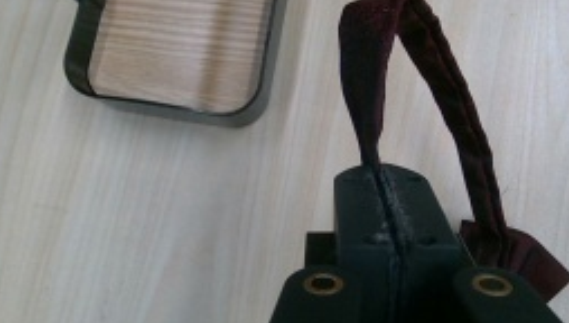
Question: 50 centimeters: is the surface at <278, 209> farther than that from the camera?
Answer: No.

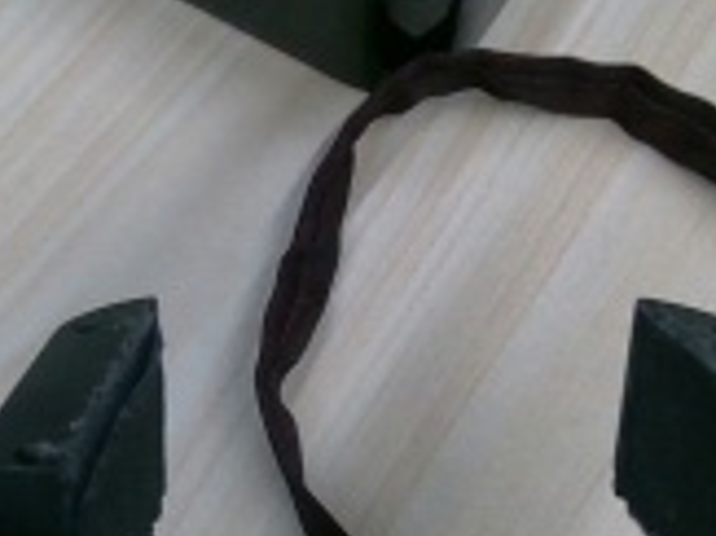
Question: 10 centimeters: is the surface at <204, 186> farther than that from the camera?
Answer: Yes.

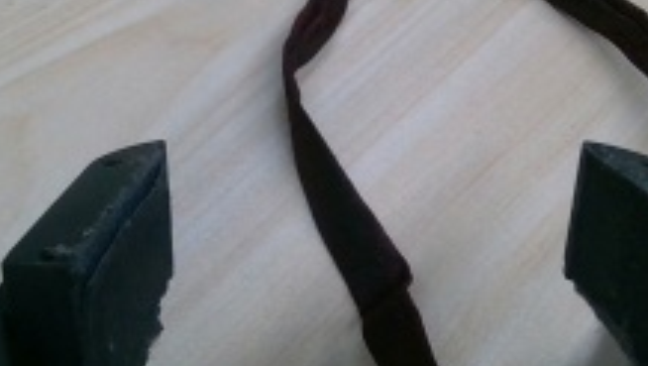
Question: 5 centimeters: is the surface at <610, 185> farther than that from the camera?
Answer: Yes.

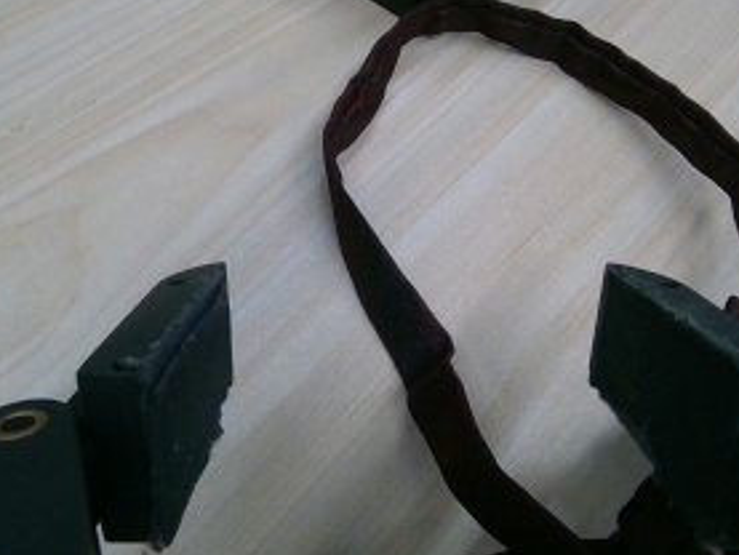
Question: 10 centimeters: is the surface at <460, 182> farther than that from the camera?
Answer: Yes.

